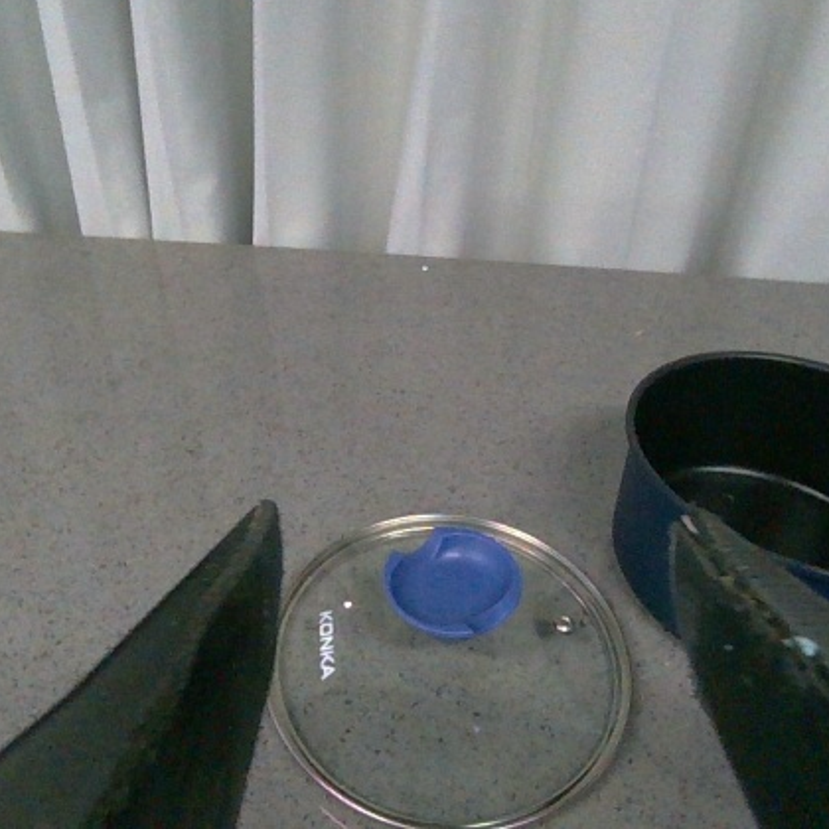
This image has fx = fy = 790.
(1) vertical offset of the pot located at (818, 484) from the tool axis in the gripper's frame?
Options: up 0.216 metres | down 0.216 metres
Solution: down 0.216 metres
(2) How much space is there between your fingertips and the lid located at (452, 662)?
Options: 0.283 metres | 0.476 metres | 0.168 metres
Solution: 0.283 metres
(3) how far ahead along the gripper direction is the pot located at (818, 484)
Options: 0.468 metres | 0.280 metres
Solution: 0.280 metres
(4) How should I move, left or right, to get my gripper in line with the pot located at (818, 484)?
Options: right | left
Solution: right
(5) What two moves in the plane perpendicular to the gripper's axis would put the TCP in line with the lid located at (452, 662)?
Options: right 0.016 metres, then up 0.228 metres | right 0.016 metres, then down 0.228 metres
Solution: right 0.016 metres, then down 0.228 metres
